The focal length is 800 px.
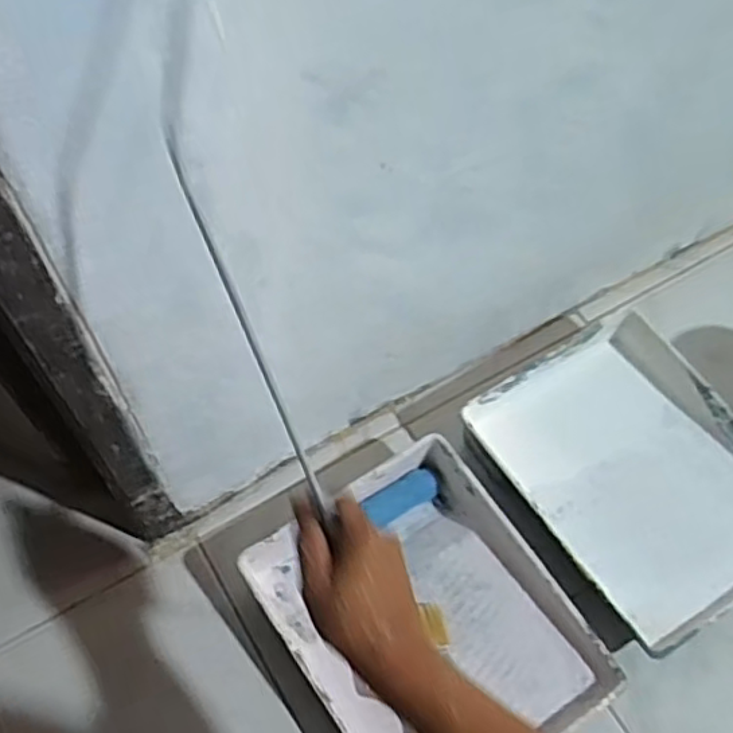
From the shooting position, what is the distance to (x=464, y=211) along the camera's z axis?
0.851 metres

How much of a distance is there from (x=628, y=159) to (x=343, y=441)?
0.488 metres

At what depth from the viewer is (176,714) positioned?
875 mm

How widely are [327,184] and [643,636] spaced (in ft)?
1.969

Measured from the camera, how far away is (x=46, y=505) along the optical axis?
39.80 inches

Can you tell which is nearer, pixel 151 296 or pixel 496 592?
pixel 151 296

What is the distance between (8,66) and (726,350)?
1009mm

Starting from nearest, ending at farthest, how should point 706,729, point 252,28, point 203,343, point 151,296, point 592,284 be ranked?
point 252,28 < point 151,296 < point 203,343 < point 706,729 < point 592,284

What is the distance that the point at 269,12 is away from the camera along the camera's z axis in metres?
0.562

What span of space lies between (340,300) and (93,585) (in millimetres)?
469

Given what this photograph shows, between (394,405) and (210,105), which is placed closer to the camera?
(210,105)

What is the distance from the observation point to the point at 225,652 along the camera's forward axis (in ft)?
2.987

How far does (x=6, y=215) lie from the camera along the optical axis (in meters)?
0.547

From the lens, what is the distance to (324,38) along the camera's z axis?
0.600 metres

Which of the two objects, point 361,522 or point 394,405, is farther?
point 394,405

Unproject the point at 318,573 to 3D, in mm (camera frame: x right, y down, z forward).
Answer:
(-36, 154, 579)

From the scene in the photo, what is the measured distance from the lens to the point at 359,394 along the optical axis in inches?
40.40

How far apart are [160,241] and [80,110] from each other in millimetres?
130

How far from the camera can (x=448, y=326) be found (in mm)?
1034

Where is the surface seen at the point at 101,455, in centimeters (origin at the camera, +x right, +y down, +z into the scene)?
(-26.8, 9.2, 80.8)

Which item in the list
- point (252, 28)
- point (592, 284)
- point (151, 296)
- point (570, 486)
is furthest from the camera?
point (592, 284)

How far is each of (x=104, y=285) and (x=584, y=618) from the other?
61.0cm

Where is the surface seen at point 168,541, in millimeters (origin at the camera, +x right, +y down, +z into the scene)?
(-247, 220, 982)
